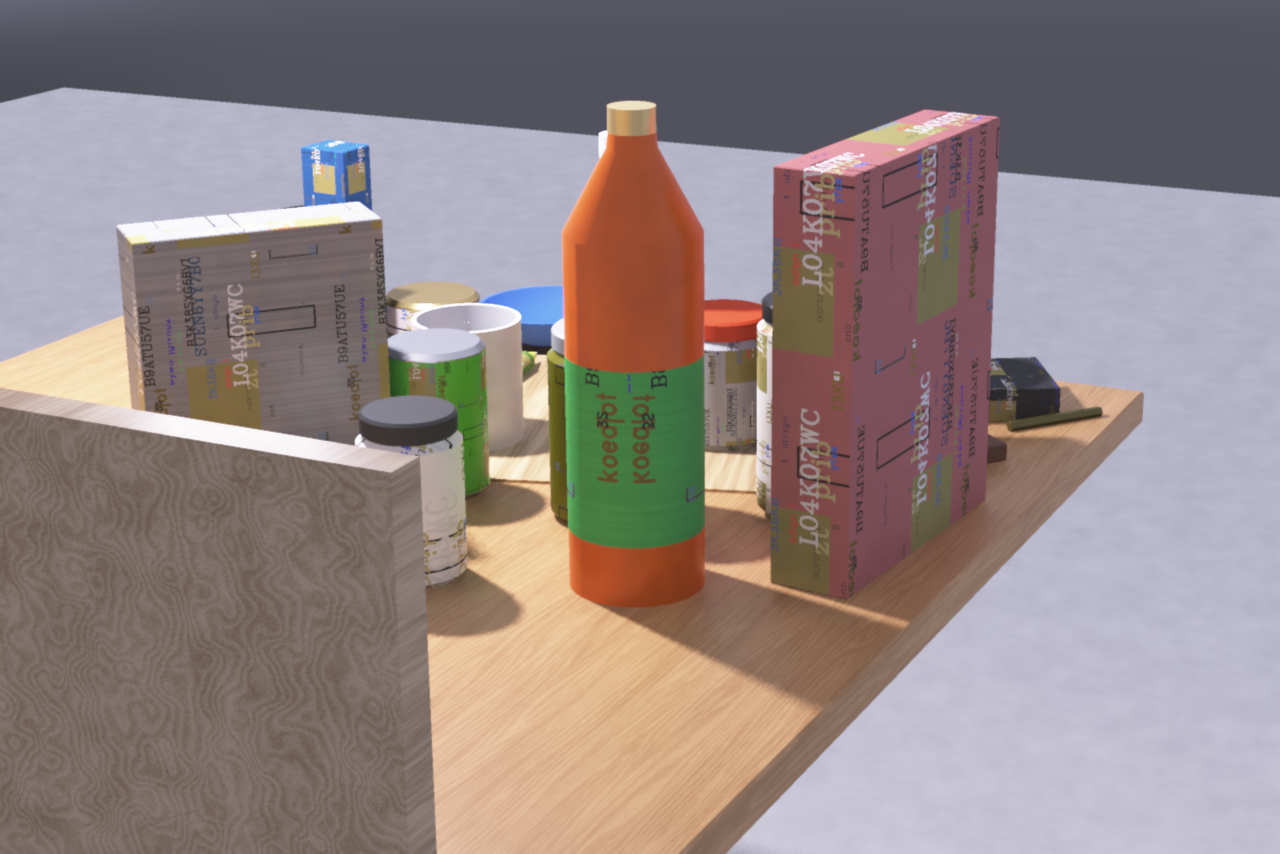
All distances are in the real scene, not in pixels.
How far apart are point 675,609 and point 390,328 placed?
666mm

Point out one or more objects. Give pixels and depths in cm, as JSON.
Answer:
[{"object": "box", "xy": [258, 318], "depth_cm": 156.3}]

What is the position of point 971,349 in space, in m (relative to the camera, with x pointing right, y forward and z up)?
(0.225, 1.586, 0.053)

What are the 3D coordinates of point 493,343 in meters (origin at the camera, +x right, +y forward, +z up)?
(-0.109, 1.733, 0.062)

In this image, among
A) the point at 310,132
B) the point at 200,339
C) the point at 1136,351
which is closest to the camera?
the point at 200,339

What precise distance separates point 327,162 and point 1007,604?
185.5 centimetres

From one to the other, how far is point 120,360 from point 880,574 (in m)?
0.789

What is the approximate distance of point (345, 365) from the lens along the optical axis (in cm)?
159.6

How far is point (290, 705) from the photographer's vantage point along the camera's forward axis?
91.2 cm

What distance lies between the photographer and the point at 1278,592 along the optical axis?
3571 mm

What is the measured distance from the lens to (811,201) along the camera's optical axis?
4.645 ft

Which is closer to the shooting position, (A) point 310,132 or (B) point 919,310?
(B) point 919,310

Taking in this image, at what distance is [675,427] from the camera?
1.444 meters

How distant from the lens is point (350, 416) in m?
1.609

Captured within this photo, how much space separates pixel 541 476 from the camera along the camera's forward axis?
1.703m

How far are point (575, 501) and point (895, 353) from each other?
0.224m

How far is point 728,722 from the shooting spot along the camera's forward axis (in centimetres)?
131.4

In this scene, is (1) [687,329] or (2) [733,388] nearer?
(1) [687,329]
